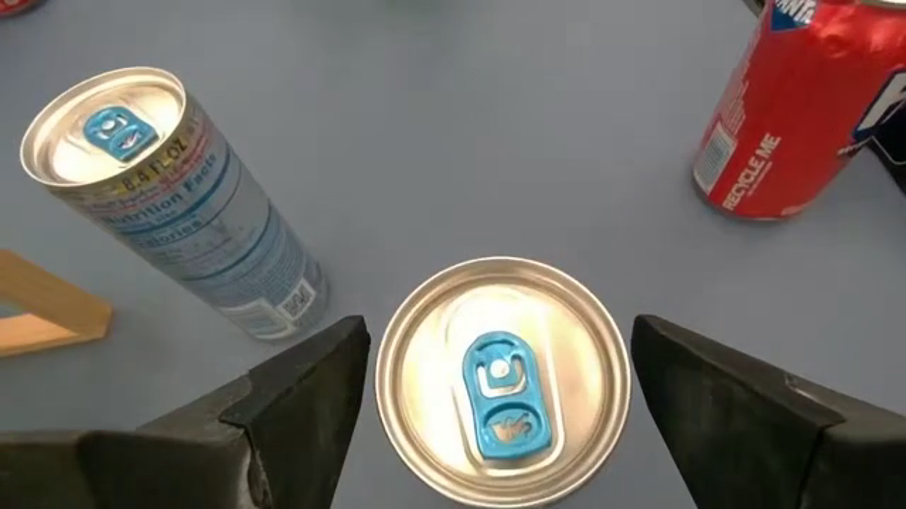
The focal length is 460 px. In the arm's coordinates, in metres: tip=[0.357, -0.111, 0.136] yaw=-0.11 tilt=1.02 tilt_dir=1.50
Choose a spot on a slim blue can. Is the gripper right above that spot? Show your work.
Slim blue can: at (494, 382)
Spot straight below the gripper: (499, 339)
Error right in the image ≈ -0.002 m
Error up in the image ≈ -0.015 m
Image right, in the arm's axes = (cos(yaw), sin(yaw)) = (cos(-0.11), sin(-0.11)) = (0.994, -0.110)
Image up, in the arm's axes = (-sin(yaw), cos(yaw)) = (0.110, 0.994)
Move = error right × image right + error up × image up = -0.002 × (0.994, -0.110) + (-0.015) × (0.110, 0.994) = (-0.004, -0.015) m
Target = tip + move = (0.357, -0.111) + (-0.004, -0.015) = (0.353, -0.126) m
Length of the move = √((-0.004)² + (-0.015)²) = 0.016 m
Lined up (within 0.02 m)? 0.016 < 0.02, so yes
